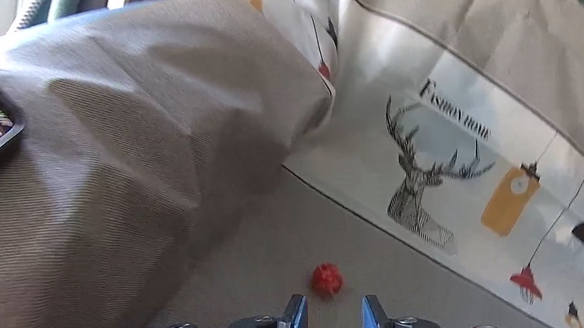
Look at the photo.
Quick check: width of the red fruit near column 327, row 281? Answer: Approx. 3.0 cm
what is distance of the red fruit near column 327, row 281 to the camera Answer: Approx. 33.8 cm
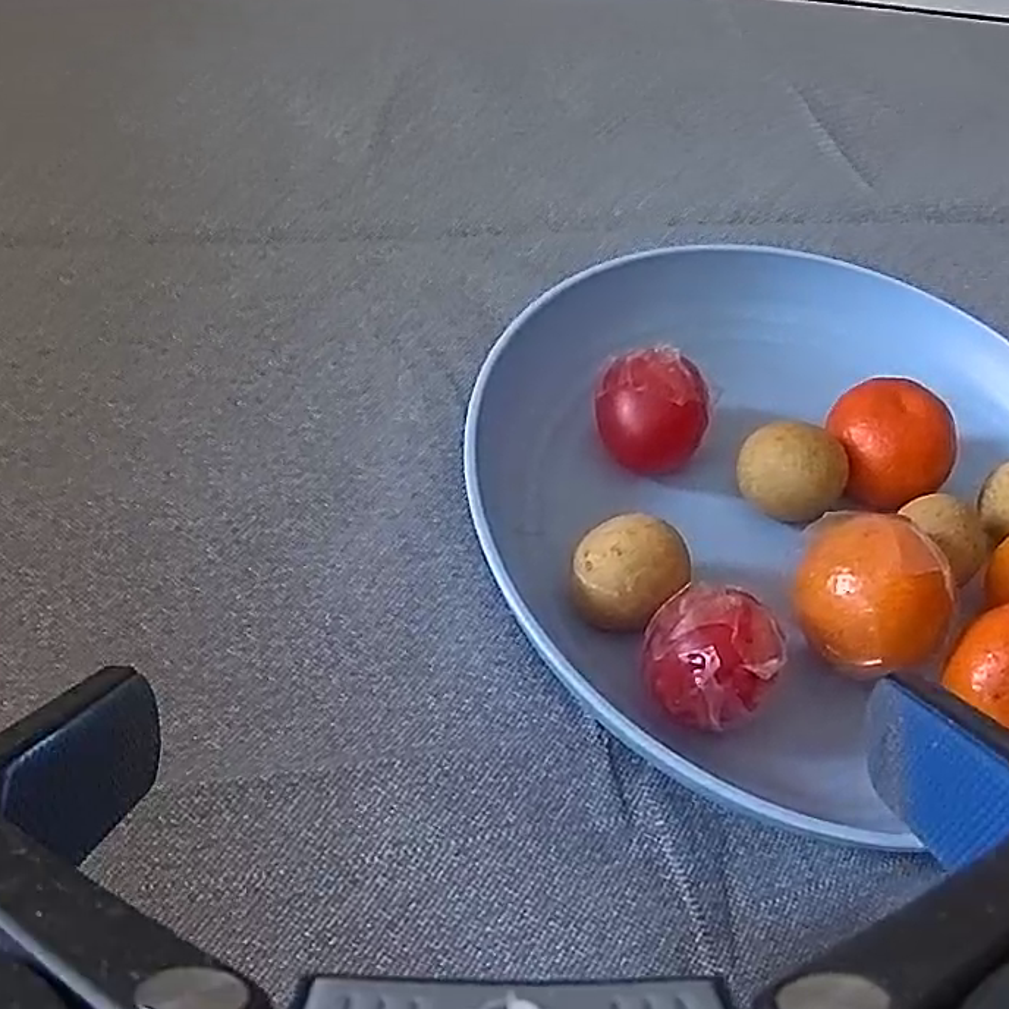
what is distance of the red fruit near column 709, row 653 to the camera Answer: Approx. 22.0 cm
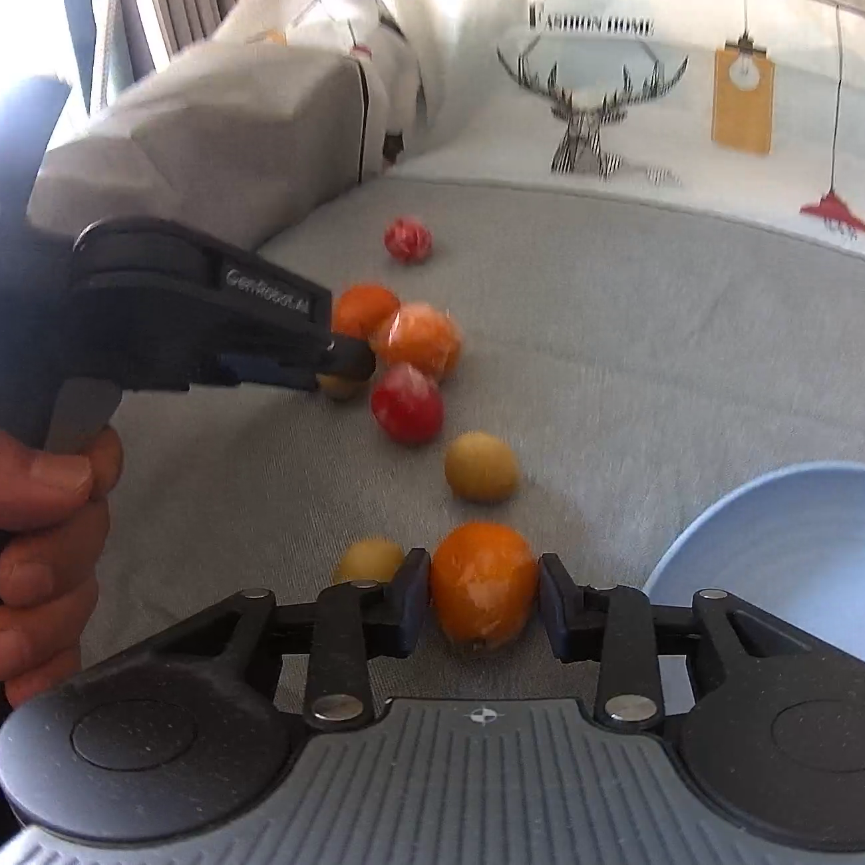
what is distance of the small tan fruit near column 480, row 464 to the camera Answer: Approx. 18.8 cm
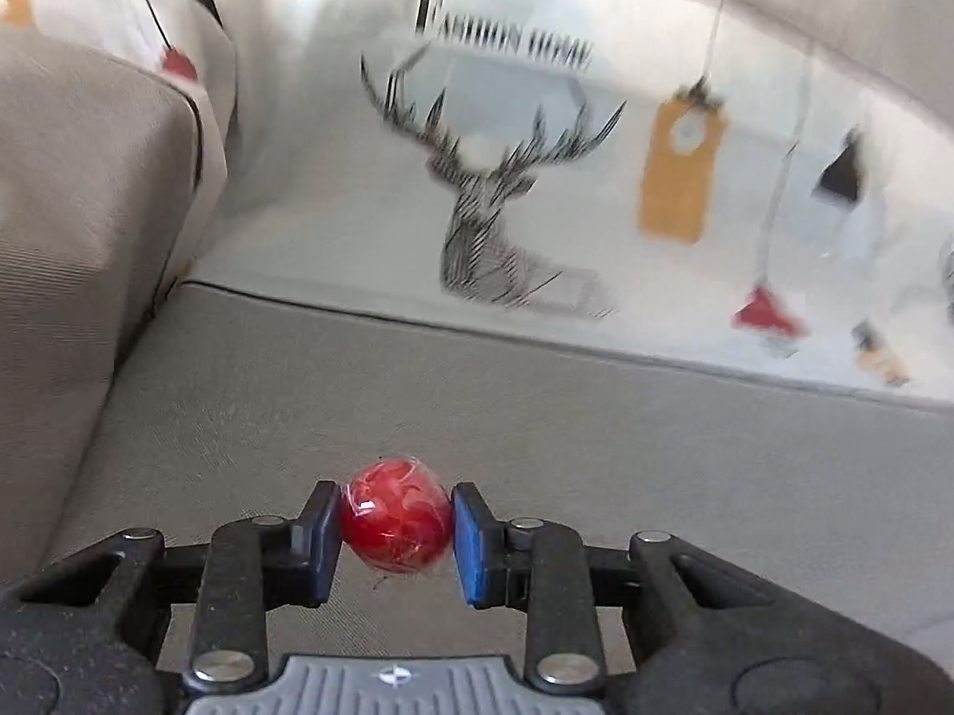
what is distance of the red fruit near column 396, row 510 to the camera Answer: Approx. 13.7 cm
